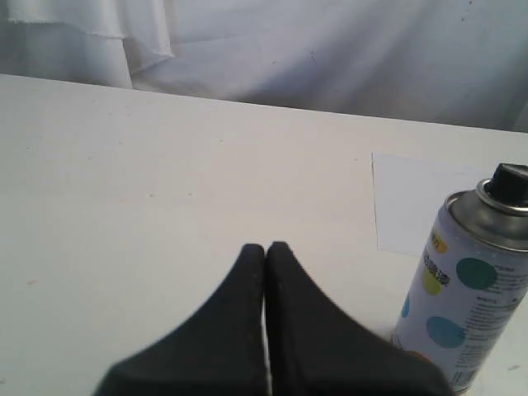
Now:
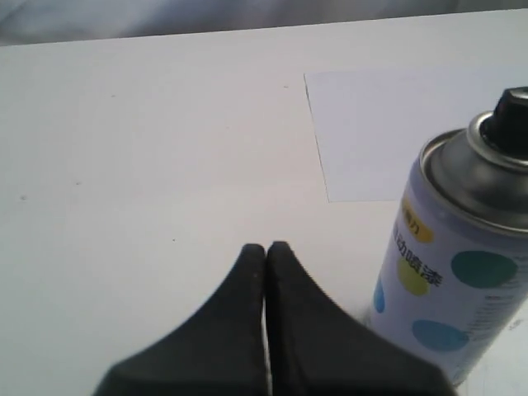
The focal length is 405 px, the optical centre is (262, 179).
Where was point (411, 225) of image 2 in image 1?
[434, 242]
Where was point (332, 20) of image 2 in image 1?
[402, 118]
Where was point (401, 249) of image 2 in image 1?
[426, 261]
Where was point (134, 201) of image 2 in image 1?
[228, 215]
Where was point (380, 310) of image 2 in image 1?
[405, 315]
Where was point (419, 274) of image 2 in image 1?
[435, 277]
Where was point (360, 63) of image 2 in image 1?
[420, 155]
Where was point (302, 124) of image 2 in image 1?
[364, 189]
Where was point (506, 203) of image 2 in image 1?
[495, 231]
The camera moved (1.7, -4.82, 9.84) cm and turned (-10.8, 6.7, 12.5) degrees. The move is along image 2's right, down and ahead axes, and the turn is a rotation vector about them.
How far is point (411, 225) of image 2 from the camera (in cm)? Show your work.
In image 1: (434, 242)
Lens distortion: small
Corrected for the turn = (434, 242) rotated by (10.8, -6.7, -12.5) degrees = (381, 133)
Disparity in y = 133 - 225 = -92 px
Pixels from centre = 133 - 179 = -46 px
Depth = (focal length * move down - pixels from centre * move ahead) / disparity = (405 * (-4.82) - (-46) * 9.84) / (-92) = (-1952.1 - (-452.64)) / (-92) = -1499.46 / (-92) = 16.3 cm
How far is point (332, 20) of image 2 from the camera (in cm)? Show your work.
In image 1: (402, 118)
Lens distortion: small
Corrected for the turn = (402, 118) rotated by (10.8, -6.7, -12.5) degrees = (332, 15)
Disparity in y = 15 - 20 = -5 px, too small to triangulate
Depth by eye: about 73.9 cm
